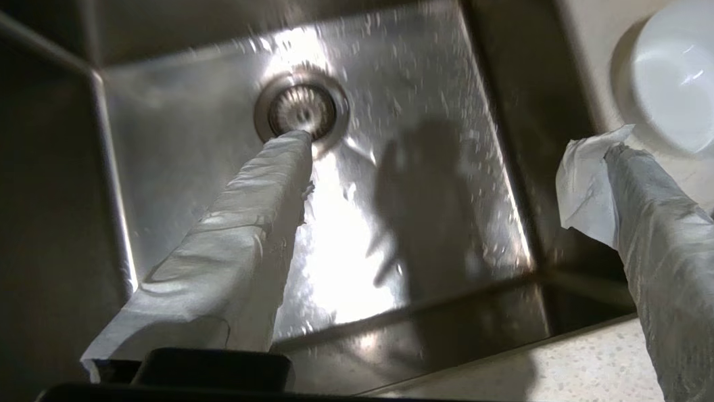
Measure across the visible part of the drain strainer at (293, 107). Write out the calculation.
Real span ≈ 11.7 cm
Endpoints: (258, 97), (346, 122)
Span in pixels = sqrt((346 - 258)^2 + (122 - 97)^2) = 91 px
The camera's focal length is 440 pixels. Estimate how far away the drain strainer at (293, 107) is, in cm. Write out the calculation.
Distance from the camera = focal length * real span / span in pixels = 440 * 11.7 / 91 = 56.6 cm
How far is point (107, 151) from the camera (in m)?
0.532
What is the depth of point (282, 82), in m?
0.560
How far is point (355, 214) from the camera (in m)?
0.536
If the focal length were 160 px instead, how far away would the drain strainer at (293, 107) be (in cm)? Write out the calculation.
Distance from the camera = focal length * real span / span in pixels = 160 * 11.7 / 91 = 20.6 cm
